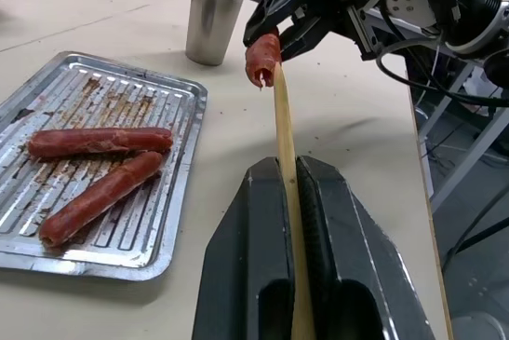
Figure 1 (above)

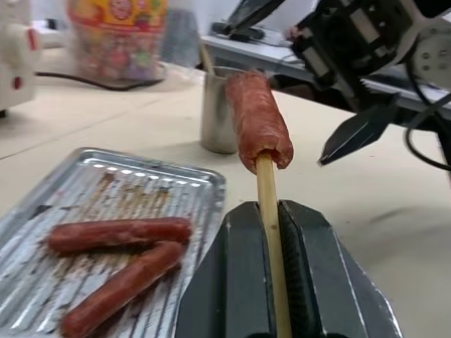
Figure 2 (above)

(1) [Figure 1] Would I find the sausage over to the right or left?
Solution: Left
